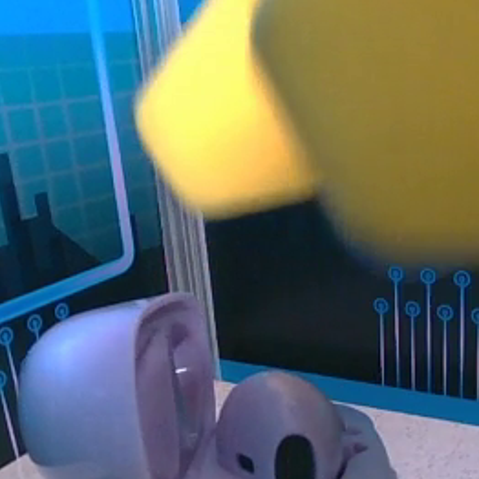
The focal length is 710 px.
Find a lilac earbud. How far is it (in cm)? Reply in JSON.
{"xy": [278, 428], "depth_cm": 6.4}
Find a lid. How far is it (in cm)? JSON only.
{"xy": [116, 381], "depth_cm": 6.2}
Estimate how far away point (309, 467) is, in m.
0.063
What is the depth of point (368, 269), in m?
0.790
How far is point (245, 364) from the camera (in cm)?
92.1
